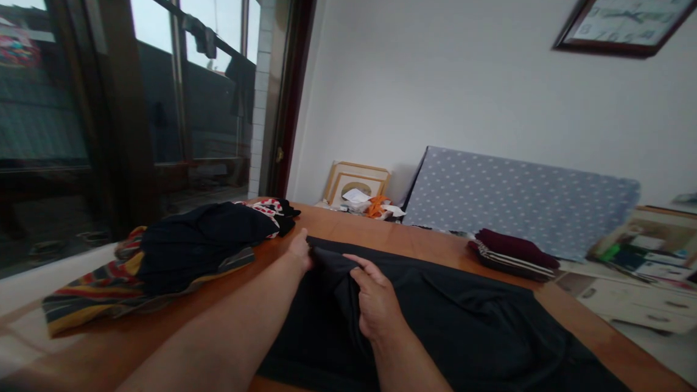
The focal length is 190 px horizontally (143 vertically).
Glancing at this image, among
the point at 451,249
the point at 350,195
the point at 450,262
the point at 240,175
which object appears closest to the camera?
the point at 450,262

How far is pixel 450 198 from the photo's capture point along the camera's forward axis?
136.1 centimetres

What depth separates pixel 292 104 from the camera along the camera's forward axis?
4.176 feet

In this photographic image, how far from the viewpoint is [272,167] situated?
1424 millimetres

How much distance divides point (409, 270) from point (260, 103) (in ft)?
4.891

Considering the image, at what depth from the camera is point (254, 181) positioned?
1.532 meters

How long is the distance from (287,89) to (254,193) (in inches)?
39.65

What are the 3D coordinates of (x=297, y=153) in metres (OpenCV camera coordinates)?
(-0.433, -0.479, 1.657)

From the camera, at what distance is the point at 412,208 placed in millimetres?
1414

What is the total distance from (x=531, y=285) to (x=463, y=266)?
8.13 inches

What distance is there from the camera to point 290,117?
4.322ft

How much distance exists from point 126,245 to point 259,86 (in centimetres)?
132.3

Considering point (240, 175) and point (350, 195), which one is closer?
point (350, 195)

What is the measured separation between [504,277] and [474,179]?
0.952 meters

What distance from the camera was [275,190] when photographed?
147.8cm

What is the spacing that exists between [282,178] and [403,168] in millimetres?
921

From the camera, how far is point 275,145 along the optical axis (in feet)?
4.363

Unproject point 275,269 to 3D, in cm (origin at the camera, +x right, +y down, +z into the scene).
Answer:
(-12.8, 17.0, 33.6)

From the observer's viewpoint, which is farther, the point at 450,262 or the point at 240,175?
the point at 240,175

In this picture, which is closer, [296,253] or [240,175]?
[296,253]

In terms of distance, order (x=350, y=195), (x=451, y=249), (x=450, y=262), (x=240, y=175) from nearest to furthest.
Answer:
(x=450, y=262)
(x=451, y=249)
(x=350, y=195)
(x=240, y=175)

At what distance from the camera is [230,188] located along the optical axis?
73.28 inches

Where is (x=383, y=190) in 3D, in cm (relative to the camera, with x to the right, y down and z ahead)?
(28.7, -6.0, 161.4)
